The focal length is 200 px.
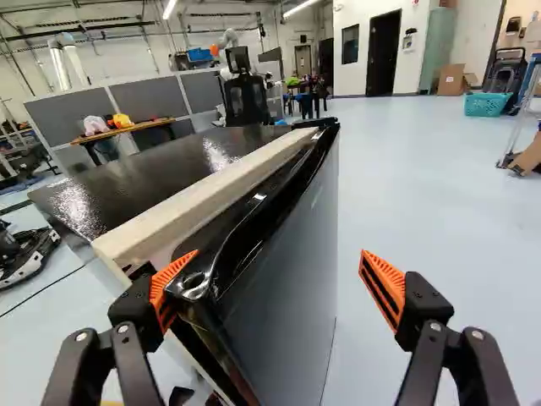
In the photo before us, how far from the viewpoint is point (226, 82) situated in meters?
1.657

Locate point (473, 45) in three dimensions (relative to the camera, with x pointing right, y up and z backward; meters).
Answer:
(4.407, 3.764, -4.369)

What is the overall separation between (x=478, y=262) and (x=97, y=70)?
23.922 feet

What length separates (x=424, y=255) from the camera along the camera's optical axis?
3.483 feet

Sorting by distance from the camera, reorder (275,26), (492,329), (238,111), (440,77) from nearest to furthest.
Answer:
(492,329) < (238,111) < (440,77) < (275,26)

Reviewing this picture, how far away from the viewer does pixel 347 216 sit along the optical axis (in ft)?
4.694

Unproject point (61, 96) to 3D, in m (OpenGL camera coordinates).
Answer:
(-2.127, 1.114, -1.883)

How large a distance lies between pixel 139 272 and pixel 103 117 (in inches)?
111.77

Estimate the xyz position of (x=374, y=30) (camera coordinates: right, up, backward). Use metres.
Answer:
(2.587, 4.911, -5.374)

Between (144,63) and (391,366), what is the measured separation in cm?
728.8

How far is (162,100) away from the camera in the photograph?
250.1 centimetres

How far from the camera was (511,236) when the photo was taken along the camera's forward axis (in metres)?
1.090

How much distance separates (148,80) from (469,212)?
3.334 meters

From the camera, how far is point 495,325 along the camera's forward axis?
741mm

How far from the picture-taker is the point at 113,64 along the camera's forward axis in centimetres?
472.6

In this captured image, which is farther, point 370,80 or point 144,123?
point 370,80

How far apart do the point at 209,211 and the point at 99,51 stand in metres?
6.944

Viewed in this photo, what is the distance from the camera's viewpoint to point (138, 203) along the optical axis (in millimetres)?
223

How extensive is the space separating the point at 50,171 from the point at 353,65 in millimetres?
8027

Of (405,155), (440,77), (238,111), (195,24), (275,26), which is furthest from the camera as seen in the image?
(275,26)

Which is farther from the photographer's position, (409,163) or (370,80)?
(370,80)

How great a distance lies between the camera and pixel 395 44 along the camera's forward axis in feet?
16.945

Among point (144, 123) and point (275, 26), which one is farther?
point (275, 26)
